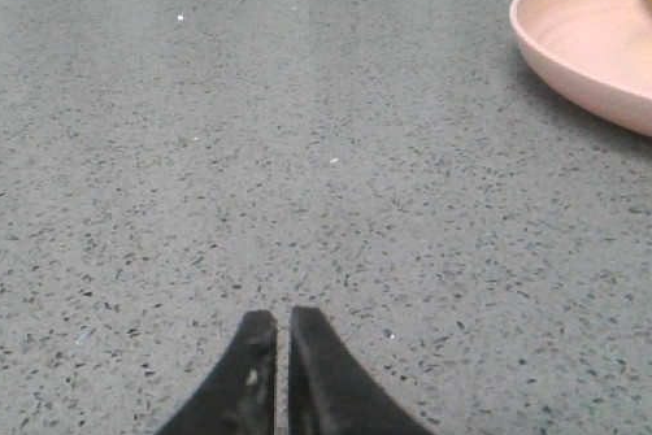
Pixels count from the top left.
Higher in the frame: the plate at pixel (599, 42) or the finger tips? The plate at pixel (599, 42).
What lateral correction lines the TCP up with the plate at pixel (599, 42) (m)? 0.170m right.
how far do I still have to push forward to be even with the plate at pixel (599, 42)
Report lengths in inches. 9.6in.
